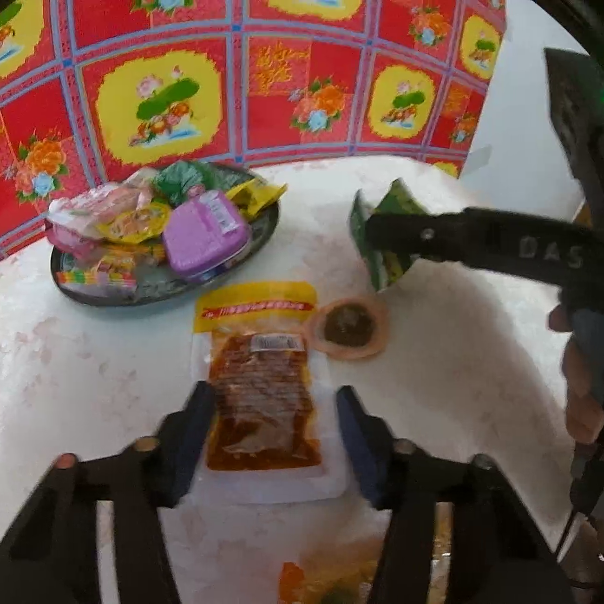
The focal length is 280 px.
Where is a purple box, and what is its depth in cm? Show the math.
Pixel: (205, 233)
Edges: (169, 262), (238, 211)
Span in pixels = √((238 - 169)² + (262 - 211)²) = 86 px
Physical span ≈ 4.8 cm
Distance from the camera = focal length × physical span / span in pixels = 280 × 4.8 / 86 = 15.6 cm
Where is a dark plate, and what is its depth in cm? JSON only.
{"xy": [159, 284], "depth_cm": 16.1}
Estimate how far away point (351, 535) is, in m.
0.092
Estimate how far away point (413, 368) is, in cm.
13.9
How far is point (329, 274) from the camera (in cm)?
17.8
